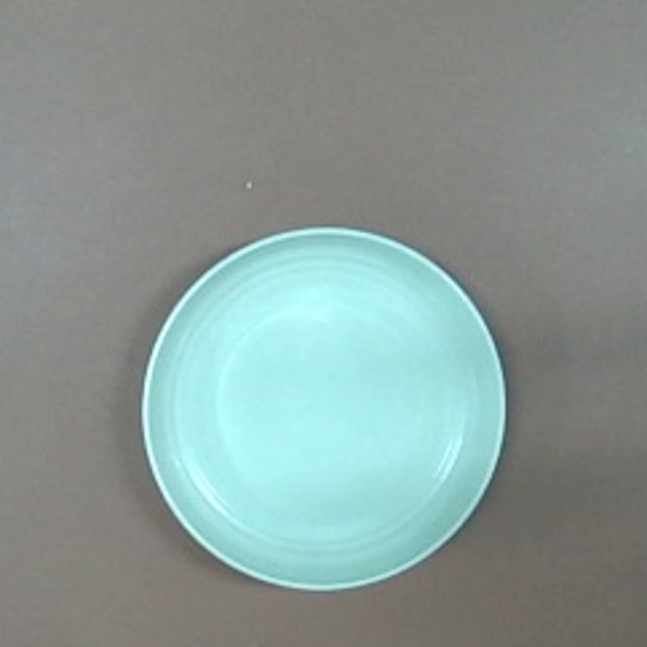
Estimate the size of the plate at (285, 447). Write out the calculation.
True span ≈ 18.6 cm
Edges: (195, 538), (452, 280)
Span in pixels = sqrt((452 - 195)^2 + (538 - 280)^2) = 364 px
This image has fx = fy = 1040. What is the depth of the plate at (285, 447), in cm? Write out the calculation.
Depth = focal length * true span / span in pixels = 1040 * 18.6 / 364 = 53.1 cm
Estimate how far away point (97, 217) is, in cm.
53.0
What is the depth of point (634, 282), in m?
0.54
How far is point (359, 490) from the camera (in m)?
0.55
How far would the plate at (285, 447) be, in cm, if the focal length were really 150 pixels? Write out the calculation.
Depth = focal length * true span / span in pixels = 150 * 18.6 / 364 = 7.7 cm
